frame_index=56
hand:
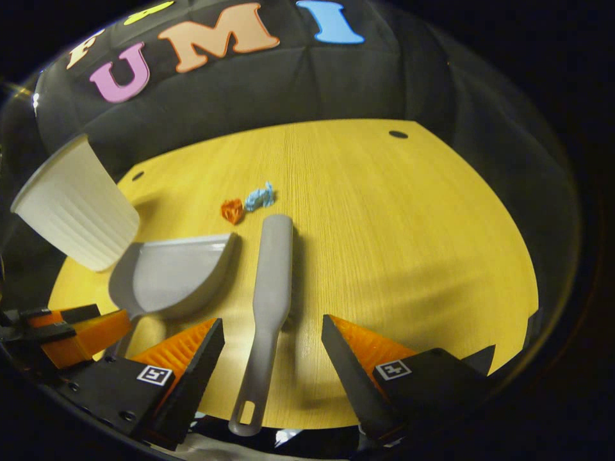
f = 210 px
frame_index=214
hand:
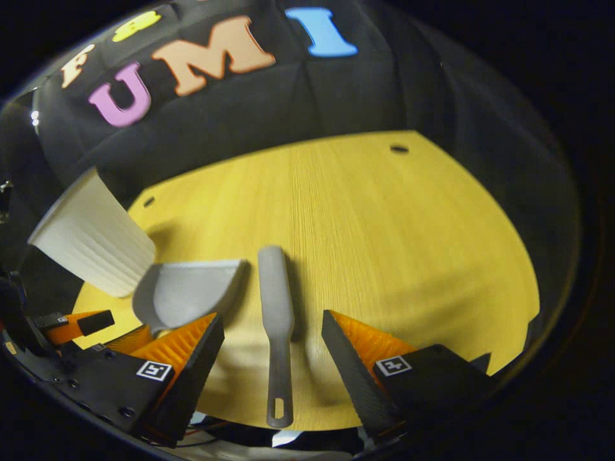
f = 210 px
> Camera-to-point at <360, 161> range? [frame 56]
343 millimetres
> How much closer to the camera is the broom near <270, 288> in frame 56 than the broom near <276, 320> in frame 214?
28 millimetres
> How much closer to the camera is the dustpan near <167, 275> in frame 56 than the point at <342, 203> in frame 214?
149 millimetres
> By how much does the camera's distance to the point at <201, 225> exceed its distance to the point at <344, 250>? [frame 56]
51 millimetres
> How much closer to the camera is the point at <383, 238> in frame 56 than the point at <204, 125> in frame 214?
291 millimetres
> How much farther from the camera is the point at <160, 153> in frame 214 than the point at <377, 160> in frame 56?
204 millimetres
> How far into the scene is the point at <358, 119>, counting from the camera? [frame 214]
571 millimetres
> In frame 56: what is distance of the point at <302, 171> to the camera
333 millimetres
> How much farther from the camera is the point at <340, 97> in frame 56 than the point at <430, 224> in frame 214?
229 millimetres
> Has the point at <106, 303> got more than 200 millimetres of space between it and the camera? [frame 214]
Yep
